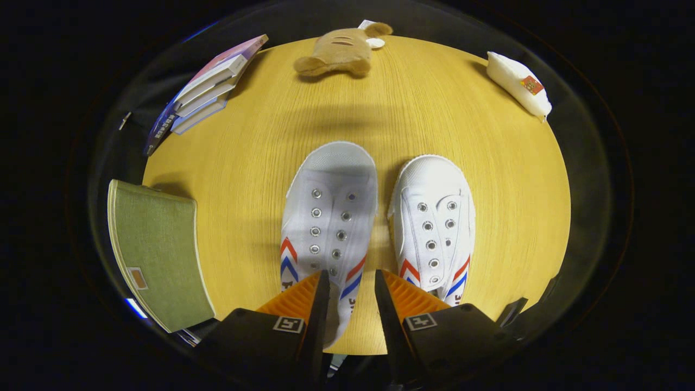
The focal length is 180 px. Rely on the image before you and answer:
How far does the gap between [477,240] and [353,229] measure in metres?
0.151

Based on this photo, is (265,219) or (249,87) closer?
(265,219)

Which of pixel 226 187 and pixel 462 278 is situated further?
pixel 226 187

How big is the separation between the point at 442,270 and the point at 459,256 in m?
0.023

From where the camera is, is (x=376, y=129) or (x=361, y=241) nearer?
(x=361, y=241)

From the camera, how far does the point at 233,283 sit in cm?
19.6

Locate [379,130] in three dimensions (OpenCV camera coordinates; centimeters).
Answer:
(3.3, -9.9, 19.7)

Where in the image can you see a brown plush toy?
(339,51)

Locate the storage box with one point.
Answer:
(157, 255)

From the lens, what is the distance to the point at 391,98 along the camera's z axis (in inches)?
7.99

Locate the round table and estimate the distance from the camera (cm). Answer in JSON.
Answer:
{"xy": [434, 108], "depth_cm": 19.5}

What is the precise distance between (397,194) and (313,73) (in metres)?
0.238

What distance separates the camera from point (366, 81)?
0.212 metres

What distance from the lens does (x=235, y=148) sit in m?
0.218

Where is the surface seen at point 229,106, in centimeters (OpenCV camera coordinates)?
(-24.0, -21.8, 23.8)

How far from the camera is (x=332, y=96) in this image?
0.212m

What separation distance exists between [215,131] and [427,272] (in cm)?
39.9

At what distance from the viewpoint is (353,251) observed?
0.489 ft

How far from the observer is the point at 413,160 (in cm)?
15.7

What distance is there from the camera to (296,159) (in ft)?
0.666
